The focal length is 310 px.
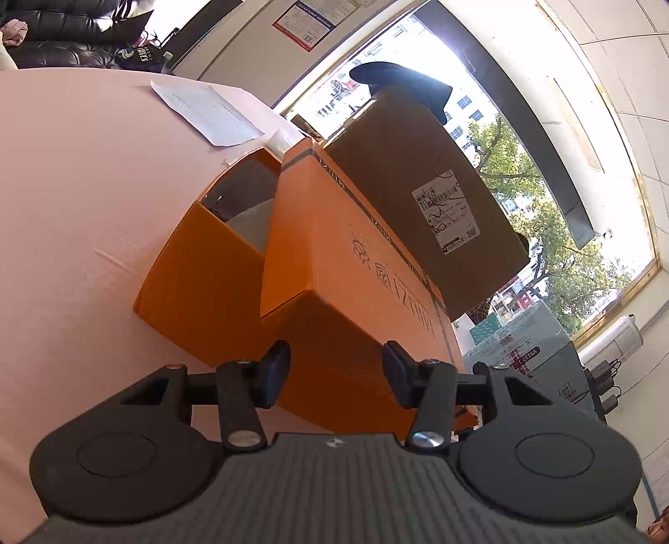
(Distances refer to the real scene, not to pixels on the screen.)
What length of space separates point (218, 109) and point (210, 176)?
1.048 feet

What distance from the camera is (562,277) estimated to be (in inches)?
141.39

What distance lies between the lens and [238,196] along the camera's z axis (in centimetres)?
36.3

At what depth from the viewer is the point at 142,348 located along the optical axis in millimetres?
191

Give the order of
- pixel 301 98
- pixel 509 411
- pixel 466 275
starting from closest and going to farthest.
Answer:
pixel 509 411
pixel 466 275
pixel 301 98

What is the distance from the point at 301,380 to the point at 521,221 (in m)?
4.089

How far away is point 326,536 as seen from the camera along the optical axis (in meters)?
0.036

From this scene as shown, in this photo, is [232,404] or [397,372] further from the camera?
[397,372]

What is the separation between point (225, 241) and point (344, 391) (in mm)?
144

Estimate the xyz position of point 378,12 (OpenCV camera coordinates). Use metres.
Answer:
(0.233, -1.398, 1.236)

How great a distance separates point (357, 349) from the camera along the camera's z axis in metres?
0.142

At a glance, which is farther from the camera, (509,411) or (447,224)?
(447,224)

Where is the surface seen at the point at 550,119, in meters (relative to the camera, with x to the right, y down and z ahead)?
(2.413, -1.733, 2.600)

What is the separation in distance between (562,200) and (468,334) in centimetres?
342.8

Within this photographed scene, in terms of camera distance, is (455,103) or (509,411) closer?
(509,411)

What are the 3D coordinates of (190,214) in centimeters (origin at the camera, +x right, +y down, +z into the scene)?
(-8.1, -3.4, 16.2)

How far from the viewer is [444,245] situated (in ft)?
1.668

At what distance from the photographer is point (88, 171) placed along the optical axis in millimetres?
233

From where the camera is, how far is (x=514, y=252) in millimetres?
515

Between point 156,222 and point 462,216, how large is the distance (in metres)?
0.439

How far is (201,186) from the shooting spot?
381mm

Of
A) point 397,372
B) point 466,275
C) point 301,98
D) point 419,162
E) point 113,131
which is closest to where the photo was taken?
point 397,372

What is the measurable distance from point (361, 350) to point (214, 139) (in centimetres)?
50.5
